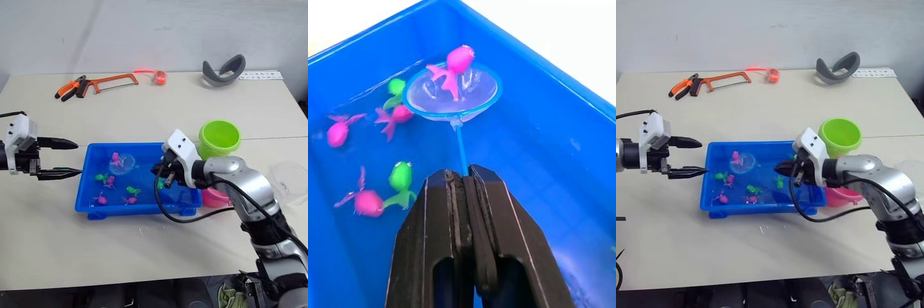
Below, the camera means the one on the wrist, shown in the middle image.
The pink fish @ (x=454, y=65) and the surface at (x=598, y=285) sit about 17.0 cm from each other.
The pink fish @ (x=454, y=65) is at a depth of 18.5 cm.
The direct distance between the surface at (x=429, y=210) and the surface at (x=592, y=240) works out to 14.0 cm.
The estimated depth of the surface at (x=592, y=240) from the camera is 16.3 cm.
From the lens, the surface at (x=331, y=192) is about 20.1 cm away.
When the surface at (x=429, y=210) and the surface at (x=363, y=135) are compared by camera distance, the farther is the surface at (x=363, y=135).
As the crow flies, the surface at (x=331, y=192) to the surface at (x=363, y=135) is 6.1 cm.
